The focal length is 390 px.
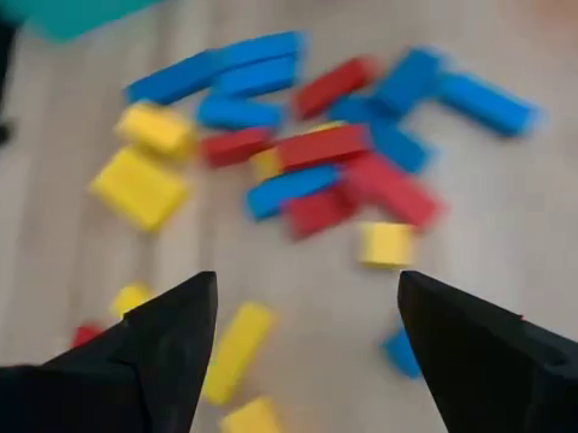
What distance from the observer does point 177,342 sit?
72mm

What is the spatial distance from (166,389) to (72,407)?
0.029 m

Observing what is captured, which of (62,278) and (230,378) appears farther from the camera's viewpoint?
(62,278)

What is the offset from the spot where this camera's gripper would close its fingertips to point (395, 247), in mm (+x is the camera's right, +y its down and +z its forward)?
(69, 3, 172)

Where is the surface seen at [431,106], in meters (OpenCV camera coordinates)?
(0.122, -0.095, 0.339)

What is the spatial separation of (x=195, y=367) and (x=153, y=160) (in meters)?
0.301

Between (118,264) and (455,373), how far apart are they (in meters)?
0.310

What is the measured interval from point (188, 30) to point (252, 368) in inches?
12.98

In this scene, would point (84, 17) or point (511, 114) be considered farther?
point (84, 17)

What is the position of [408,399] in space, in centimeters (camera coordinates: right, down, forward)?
(8.5, 13.1, 27.9)

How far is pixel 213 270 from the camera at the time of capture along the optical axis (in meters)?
0.321

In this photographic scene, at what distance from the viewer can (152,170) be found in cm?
33.5

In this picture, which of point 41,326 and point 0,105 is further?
point 0,105

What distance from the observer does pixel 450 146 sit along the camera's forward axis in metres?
0.327

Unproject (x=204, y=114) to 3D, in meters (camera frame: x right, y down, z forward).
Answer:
(-0.076, -0.090, 0.345)

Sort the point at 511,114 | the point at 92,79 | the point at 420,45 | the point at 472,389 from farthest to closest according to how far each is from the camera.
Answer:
the point at 92,79, the point at 420,45, the point at 511,114, the point at 472,389

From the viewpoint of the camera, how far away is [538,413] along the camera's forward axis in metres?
0.059

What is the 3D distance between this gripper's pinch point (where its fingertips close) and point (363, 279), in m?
0.205

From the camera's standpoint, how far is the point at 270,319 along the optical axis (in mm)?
304

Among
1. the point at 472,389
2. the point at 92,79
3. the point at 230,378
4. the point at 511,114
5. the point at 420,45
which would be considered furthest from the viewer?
the point at 92,79

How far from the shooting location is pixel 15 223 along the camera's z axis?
1.164 feet

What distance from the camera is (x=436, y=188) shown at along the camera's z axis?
12.55 inches

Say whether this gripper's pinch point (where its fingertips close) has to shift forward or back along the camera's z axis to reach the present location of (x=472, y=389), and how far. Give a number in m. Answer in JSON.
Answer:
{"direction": "back", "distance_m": 0.034}

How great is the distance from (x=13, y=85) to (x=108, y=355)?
0.461 metres

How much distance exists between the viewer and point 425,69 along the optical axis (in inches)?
12.71

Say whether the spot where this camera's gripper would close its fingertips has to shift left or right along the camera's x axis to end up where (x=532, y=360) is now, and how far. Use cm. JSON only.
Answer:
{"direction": "right", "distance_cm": 3.1}

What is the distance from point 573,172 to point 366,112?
0.167 metres
